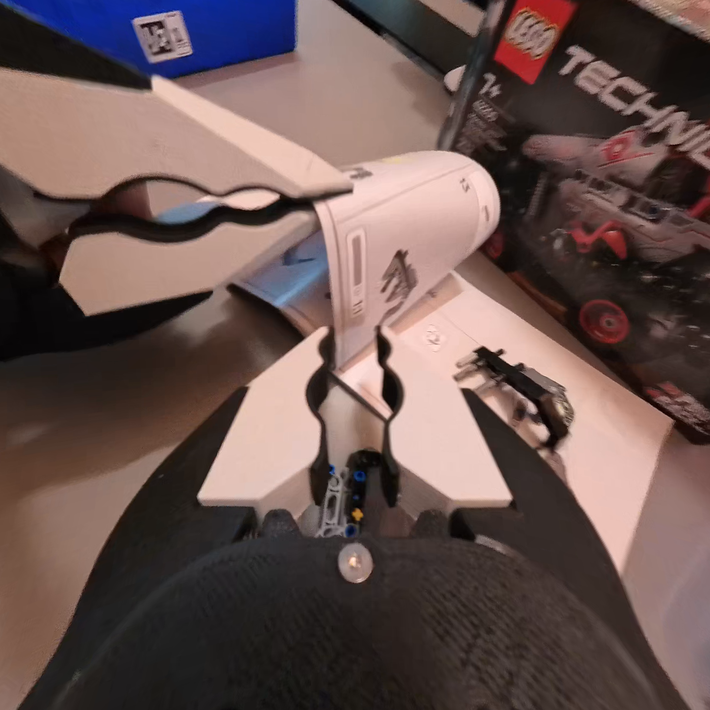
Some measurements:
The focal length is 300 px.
depth order the blue bin @ 215,27 vs the tabletop @ 96,422 - farther: blue bin
the black lego box @ 599,183 camera depth (centimetres): 16
farther from lens, the small black lego assembly @ 514,384 or the open booklet @ 480,338: open booklet
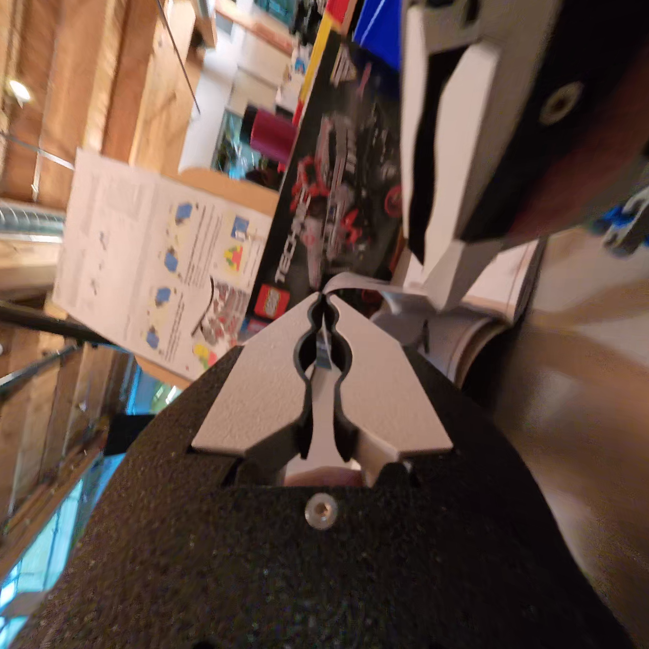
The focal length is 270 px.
depth order the instruction booklet @ 491,316 vs point 492,207 - farther: instruction booklet @ 491,316
point 50,550 camera depth (centimetres): 463
farther from lens, point 331,236 or point 3,67: point 3,67
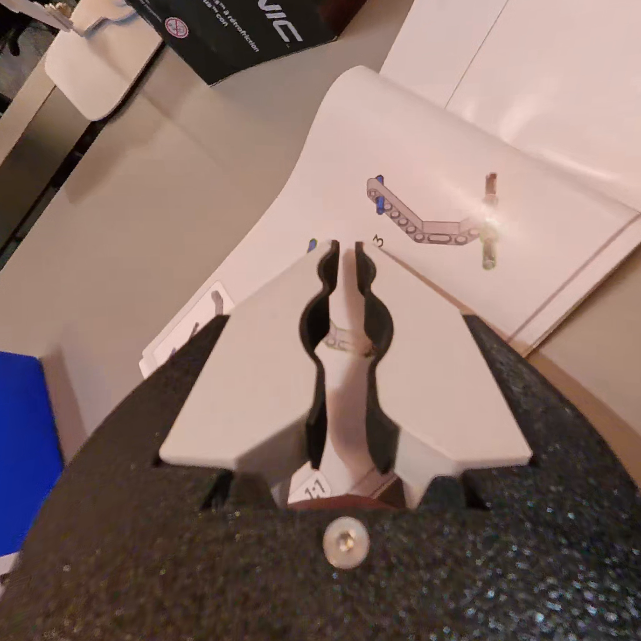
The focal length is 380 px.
depth order point 376,192 vs the glossy open instruction booklet @ 532,137 - farther: point 376,192
the matte beige bench @ 144,185 camera depth (centimetres): 24
farther from lens, point 332,428 or point 304,402: point 332,428
